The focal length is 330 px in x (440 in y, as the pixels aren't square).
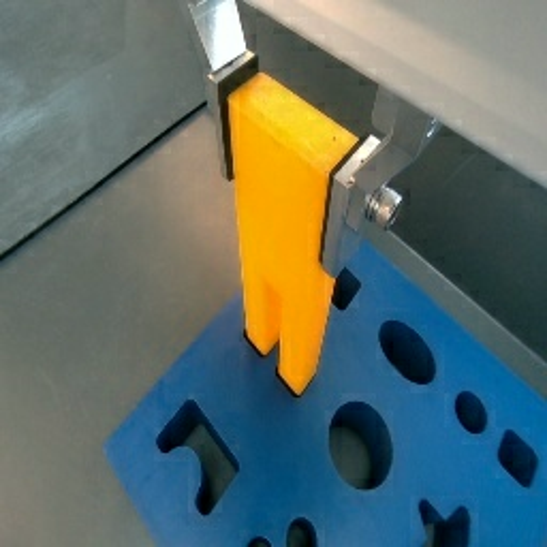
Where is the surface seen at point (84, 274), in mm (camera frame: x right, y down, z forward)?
(-178, 1, 323)

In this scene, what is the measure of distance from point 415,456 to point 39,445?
277 millimetres

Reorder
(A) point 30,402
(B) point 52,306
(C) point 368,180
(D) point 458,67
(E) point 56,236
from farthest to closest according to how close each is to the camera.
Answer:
1. (E) point 56,236
2. (B) point 52,306
3. (A) point 30,402
4. (C) point 368,180
5. (D) point 458,67

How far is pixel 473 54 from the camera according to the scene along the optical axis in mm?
63

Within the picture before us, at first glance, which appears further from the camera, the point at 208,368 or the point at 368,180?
the point at 208,368

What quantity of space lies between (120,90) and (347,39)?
373 millimetres

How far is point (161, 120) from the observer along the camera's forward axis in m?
0.40

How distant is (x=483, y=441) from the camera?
0.22m

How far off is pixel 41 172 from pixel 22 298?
101 millimetres

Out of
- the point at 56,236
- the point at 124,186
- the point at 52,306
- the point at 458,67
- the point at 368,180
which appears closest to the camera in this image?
the point at 458,67

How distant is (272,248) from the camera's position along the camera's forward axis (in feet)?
0.52

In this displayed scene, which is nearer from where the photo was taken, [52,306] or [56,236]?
[52,306]

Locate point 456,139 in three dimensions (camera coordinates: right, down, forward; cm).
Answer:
(16.7, -8.9, 29.2)

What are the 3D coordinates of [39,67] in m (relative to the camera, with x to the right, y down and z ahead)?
(-0.237, -0.161, 0.343)

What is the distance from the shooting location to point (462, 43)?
64mm

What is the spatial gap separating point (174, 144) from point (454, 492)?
37.4cm

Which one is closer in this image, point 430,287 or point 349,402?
point 349,402

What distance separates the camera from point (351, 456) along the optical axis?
256 mm

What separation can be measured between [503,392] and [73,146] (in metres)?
0.43

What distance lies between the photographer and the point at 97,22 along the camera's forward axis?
371 mm

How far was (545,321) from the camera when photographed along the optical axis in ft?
0.95

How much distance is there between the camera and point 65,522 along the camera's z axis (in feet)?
0.77

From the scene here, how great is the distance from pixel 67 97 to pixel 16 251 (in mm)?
133
